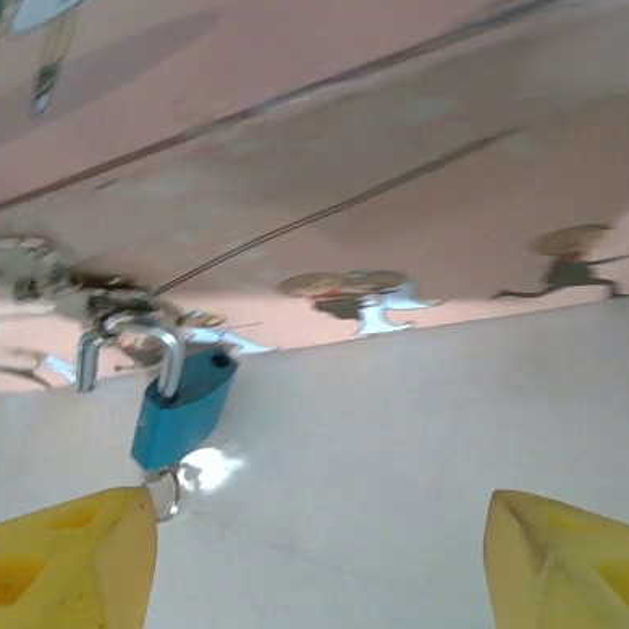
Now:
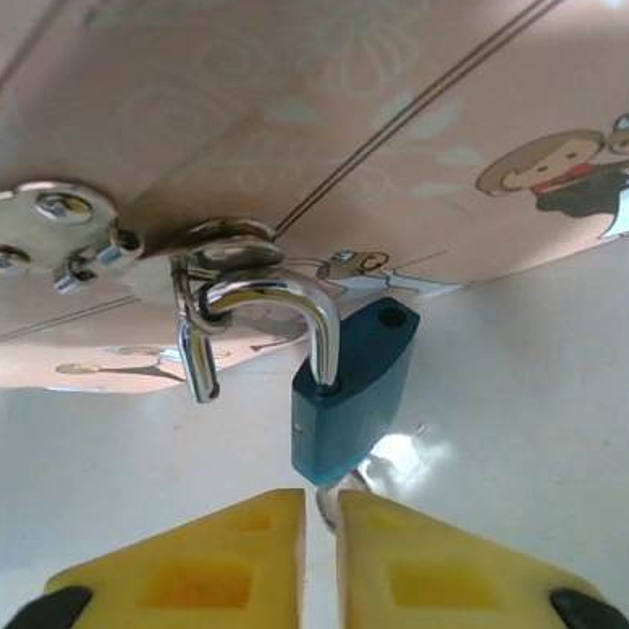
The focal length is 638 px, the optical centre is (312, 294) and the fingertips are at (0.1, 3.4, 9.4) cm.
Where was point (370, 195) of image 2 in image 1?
[217, 282]
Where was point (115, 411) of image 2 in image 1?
out of view
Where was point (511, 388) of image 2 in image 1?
[290, 423]
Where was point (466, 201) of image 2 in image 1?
[272, 296]
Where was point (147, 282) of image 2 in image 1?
[71, 305]
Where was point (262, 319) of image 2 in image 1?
[131, 346]
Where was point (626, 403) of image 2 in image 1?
[354, 438]
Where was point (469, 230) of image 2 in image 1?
[275, 313]
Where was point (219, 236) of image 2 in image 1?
[122, 287]
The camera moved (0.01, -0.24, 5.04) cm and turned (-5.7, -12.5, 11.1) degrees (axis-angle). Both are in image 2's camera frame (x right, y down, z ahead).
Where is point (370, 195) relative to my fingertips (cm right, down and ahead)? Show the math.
Same point in image 1: (217, 282)
Lens distortion: small
Corrected for the turn = (217, 282) rotated by (5.7, 12.5, -11.1) degrees = (349, 224)
Parallax in y = 224 - 195 = 29 px
Pixels from centre = 224 - 294 = -70 px
Depth = (focal length × move down - pixels from centre × move ahead) / parallax = (638 × (-0.24) - (-70) × 5.04) / 29 = (-153.12 - (-352.8)) / 29 = 199.68 / 29 = 6.9 cm
Right of the camera = (x - centre x) × depth / focal length = (370 - 312) × 6.9 / 638 = 0.6 cm
Down from the camera = (y - centre y) × depth / focal length = (195 - 294) × 6.9 / 638 = -1.1 cm
From the fingertips = (right, down, depth) - fingertips = (0.6, -1.1, 6.9) - (0.1, 3.4, 9.4) = (0.5, -4.5, -2.5) cm
Would closing now pinch that exact spot? no
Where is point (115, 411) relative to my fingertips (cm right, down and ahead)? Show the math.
Same point in image 1: out of view, so can't triangulate
Depth ≈ 20.3 cm
Right of the camera = (x - centre x) × depth / focal length = (115 - 312) × 20.3 / 638 = -6.3 cm
Down from the camera = (y - centre y) × depth / focal length = (411 - 294) × 20.3 / 638 = 3.7 cm
From the fingertips = (right, down, depth) - fingertips = (-6.3, 3.7, 20.3) - (0.1, 3.4, 9.4) = (-6.4, 0.3, 10.9) cm
Would closing now pinch that exact spot? no
